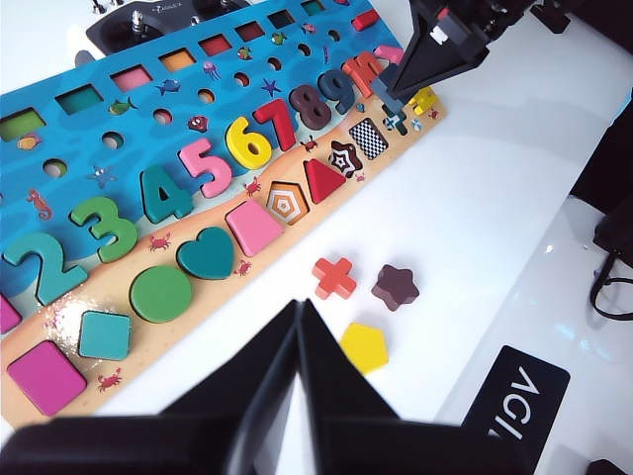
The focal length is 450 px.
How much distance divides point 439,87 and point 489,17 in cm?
22.9

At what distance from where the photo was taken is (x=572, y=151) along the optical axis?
532 millimetres

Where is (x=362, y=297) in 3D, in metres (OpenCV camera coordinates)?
(0.031, 0.049, 0.372)

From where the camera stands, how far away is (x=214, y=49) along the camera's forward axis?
15.23 inches

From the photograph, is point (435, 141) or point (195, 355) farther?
point (435, 141)

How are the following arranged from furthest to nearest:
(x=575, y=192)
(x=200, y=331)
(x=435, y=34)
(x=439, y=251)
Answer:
(x=575, y=192) > (x=439, y=251) > (x=200, y=331) > (x=435, y=34)

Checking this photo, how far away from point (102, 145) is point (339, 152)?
0.194 metres

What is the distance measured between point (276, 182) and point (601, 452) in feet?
1.238

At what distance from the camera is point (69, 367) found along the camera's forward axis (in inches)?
11.04

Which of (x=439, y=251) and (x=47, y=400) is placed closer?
(x=47, y=400)

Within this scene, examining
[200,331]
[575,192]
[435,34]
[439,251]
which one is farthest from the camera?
[575,192]

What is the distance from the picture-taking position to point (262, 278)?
348 millimetres

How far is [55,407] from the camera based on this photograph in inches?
10.67

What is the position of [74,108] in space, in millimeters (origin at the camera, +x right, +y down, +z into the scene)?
(-182, -95, 328)

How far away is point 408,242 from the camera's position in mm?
404

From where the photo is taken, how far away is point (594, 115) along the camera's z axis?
0.580m

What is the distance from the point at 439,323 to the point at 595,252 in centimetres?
24.5

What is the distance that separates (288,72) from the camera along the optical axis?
16.13 inches

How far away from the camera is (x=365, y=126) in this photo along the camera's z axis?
1.411 ft

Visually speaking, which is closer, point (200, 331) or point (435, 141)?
point (200, 331)

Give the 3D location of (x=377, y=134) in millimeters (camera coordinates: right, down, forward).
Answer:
(50, -101, 432)

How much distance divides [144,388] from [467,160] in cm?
36.3

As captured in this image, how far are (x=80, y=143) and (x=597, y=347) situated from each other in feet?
1.637
